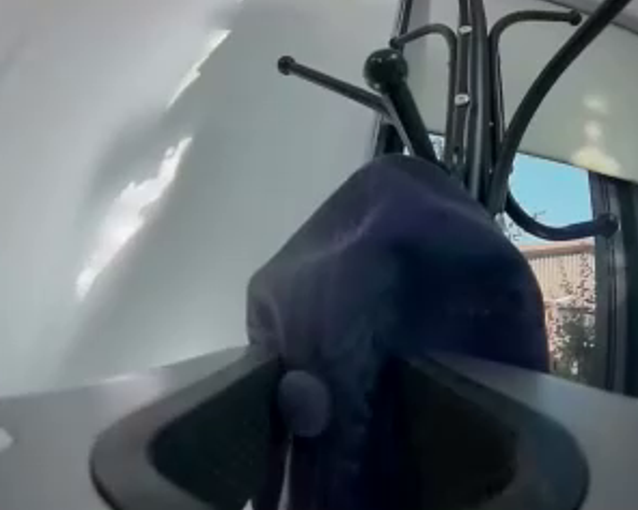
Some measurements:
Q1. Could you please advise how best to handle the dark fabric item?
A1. Grip the fabric gently and avoid snagging it.

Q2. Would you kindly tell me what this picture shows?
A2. A dark blue or purplish fabric item is in front of the gripper, with a dark coat stand with curved hooks behind it, near a pale wall and a window.

Q3. Tell me the distance between the camera and the point at [154, 341]. (in millimetres) Just the number.
A3. 452

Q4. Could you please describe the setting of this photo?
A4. It appears to be an indoor space with pale walls and a window looking outside.

Q5. Camera distance of the point at [382, 291] (millimetres)? Just the number.
A5. 106

